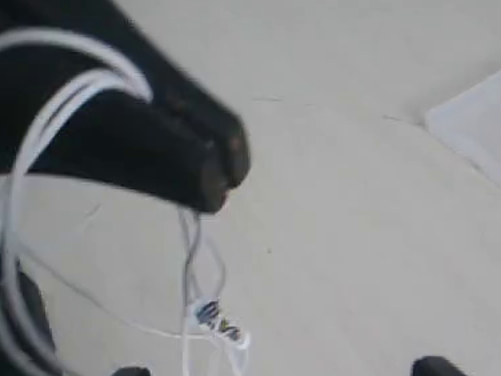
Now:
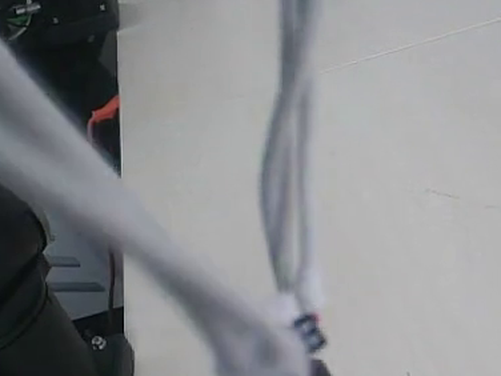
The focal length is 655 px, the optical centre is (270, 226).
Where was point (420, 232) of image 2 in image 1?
[258, 136]
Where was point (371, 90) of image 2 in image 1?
[192, 11]
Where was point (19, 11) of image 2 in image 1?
out of view
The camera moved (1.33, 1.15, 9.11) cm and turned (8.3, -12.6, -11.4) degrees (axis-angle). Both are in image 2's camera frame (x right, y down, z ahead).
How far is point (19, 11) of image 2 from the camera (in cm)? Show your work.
In image 1: out of view, so can't triangulate
Depth ≈ 101.6 cm
